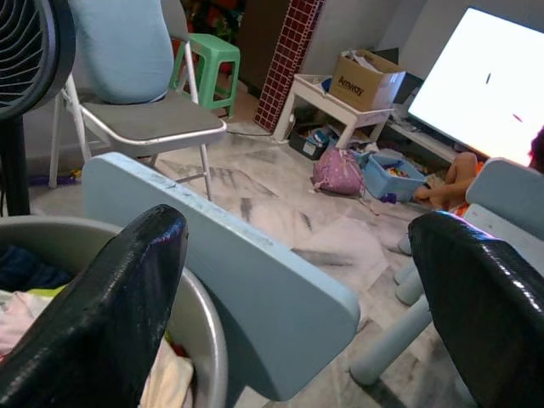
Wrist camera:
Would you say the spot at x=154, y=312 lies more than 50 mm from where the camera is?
Yes.
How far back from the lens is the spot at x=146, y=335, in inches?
Roughly 2.9 in.
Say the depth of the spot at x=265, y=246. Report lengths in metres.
Roughly 0.382 m.
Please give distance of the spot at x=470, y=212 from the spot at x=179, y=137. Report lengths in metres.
Roughly 0.958 m.
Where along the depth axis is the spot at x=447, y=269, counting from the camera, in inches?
Roughly 3.3 in.
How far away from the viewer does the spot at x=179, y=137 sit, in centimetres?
Roughly 101.7 cm.
